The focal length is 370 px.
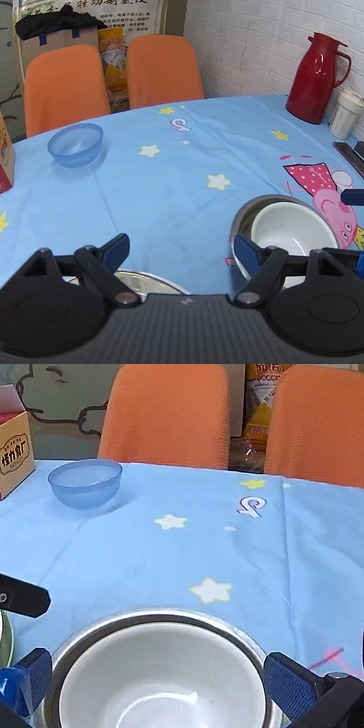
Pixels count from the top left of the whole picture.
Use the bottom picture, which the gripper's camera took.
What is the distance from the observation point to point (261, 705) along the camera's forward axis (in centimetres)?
19.1

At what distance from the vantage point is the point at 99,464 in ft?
1.712

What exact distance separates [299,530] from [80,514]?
0.276 metres

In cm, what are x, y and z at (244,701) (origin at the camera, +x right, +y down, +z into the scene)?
(3.7, 9.1, 20.4)

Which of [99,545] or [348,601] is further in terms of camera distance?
[99,545]

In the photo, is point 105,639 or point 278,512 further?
point 278,512

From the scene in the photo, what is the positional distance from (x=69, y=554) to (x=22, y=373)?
60.36 inches

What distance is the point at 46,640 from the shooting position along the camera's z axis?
29.1 centimetres

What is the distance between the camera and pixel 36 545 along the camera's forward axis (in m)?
0.412

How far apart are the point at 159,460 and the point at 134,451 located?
7.6cm

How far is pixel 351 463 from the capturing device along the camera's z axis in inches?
35.92

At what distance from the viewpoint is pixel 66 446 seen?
1681 mm

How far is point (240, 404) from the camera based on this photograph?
1186 mm

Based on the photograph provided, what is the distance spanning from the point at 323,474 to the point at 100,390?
1048 millimetres

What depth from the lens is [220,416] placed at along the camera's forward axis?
91.7 cm

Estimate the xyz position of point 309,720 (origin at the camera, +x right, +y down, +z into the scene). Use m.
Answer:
(0.027, 0.036, 0.070)

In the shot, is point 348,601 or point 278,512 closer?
point 348,601
